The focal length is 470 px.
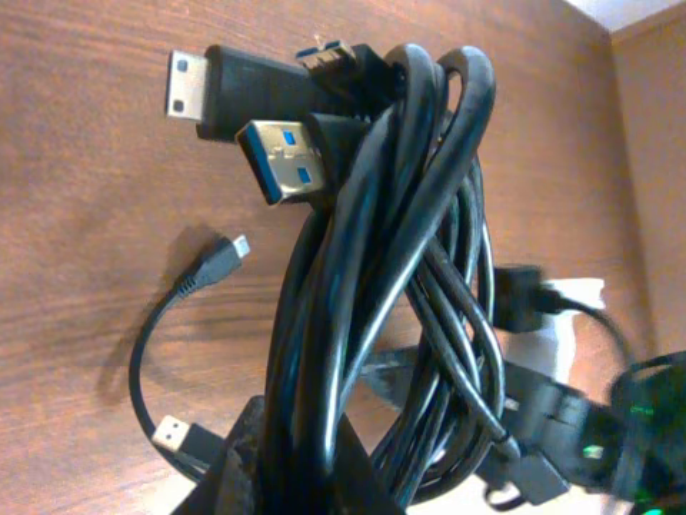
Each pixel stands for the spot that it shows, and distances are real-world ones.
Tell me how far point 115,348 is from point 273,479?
0.661 ft

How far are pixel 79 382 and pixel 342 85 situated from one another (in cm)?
20.4

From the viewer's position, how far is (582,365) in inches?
24.49

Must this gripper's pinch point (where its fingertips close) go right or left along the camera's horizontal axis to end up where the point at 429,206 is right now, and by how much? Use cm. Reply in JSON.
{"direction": "right", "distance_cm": 2.3}

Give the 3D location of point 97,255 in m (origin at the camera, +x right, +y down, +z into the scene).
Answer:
(-0.131, -0.001, 0.237)

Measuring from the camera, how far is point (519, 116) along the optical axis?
587 mm

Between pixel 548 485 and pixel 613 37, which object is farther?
pixel 613 37

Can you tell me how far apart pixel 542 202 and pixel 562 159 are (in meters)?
0.10

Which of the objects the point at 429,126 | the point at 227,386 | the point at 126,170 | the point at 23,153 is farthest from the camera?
the point at 227,386

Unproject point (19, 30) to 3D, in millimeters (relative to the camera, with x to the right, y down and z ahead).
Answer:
(-165, -116, 222)

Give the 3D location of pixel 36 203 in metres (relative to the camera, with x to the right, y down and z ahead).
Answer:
(-0.154, -0.027, 0.219)

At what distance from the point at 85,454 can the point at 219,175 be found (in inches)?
6.89

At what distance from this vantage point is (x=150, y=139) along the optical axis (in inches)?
10.41

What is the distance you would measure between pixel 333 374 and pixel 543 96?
0.68 m

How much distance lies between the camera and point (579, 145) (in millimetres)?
707

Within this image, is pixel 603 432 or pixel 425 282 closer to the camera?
pixel 425 282

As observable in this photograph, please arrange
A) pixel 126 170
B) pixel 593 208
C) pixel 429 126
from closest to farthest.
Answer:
pixel 429 126, pixel 126 170, pixel 593 208

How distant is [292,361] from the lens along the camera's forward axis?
7.3 cm

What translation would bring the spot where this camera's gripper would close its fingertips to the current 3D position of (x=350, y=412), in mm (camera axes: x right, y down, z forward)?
(14, 82, 254)

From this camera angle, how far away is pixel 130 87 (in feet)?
0.85

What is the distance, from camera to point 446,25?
1.638ft

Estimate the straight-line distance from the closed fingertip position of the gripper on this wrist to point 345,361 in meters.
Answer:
0.03

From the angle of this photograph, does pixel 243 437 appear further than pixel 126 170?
No

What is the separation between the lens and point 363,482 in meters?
0.06

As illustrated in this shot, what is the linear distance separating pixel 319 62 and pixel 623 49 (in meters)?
0.96

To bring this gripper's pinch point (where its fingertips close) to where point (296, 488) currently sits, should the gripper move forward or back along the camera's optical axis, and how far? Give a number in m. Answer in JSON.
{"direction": "back", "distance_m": 0.026}

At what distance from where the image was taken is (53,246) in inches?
8.76
